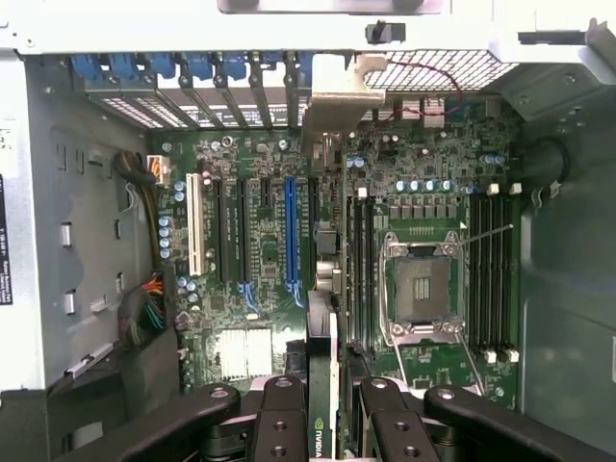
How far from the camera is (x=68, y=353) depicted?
0.208 meters

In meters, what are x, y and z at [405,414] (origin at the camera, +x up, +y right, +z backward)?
(-0.042, 0.023, -0.088)

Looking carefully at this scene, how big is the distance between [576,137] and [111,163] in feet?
1.083

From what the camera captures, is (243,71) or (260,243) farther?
(260,243)

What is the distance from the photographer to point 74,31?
0.571ft

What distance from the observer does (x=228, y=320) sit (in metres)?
0.335

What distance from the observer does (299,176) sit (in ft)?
1.086

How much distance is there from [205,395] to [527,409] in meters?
0.347

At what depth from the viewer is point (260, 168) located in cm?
33.0

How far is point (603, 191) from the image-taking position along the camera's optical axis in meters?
0.243

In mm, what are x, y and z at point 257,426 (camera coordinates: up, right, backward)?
(-42, -11, -83)

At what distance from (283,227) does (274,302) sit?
0.219 ft

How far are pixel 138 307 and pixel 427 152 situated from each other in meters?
0.263

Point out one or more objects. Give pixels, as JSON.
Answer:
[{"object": "thin dark green-board gpu", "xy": [334, 356]}]

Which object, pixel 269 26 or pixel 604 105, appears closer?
pixel 269 26

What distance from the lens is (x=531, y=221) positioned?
1.072 feet

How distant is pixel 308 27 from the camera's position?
0.585 feet

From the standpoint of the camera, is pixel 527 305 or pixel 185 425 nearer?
pixel 185 425
